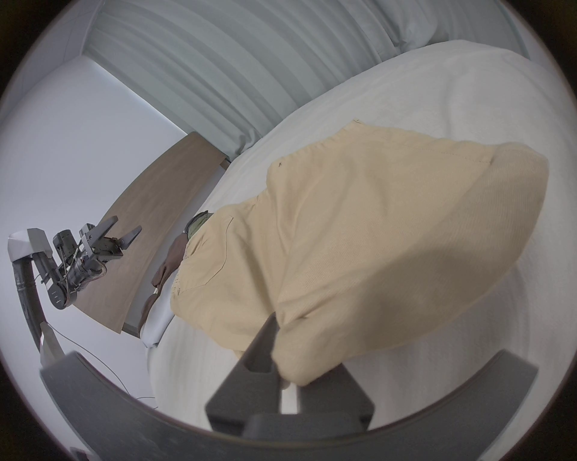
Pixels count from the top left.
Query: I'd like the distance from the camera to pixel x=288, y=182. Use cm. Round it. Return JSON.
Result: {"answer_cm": 18}
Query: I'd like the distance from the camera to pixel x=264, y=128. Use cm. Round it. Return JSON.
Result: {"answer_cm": 106}
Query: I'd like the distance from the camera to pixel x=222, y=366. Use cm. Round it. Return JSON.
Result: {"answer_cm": 13}
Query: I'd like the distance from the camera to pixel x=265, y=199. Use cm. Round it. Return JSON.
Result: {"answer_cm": 22}
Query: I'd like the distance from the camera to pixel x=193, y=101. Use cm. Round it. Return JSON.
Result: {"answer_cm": 86}
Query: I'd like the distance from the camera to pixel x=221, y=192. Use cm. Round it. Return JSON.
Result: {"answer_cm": 71}
